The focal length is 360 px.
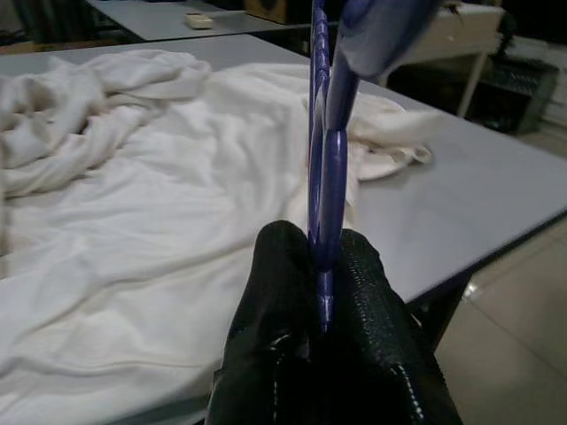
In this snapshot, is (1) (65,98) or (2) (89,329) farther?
(1) (65,98)

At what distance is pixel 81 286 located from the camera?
191 millimetres

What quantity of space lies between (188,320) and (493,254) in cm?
21.2

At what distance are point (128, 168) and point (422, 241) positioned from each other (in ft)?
0.795

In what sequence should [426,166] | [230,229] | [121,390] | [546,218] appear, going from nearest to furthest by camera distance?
[121,390]
[230,229]
[546,218]
[426,166]

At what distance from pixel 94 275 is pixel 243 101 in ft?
0.671

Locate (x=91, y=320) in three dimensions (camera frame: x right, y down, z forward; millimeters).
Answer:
(-98, 56, 180)

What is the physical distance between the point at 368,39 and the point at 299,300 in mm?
43

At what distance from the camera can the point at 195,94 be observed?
1.204 ft

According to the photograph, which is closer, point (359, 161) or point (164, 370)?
point (164, 370)

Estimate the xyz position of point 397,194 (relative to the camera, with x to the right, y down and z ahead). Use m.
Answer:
(0.096, -0.014, 0.304)

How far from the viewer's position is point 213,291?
0.203m

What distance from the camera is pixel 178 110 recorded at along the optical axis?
35.7cm

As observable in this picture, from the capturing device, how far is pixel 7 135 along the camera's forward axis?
27.3 cm

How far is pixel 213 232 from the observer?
0.789 feet

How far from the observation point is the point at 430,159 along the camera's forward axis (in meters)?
0.354

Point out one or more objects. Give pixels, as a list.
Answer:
- purple hanger (325, 160)

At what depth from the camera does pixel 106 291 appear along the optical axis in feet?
0.641
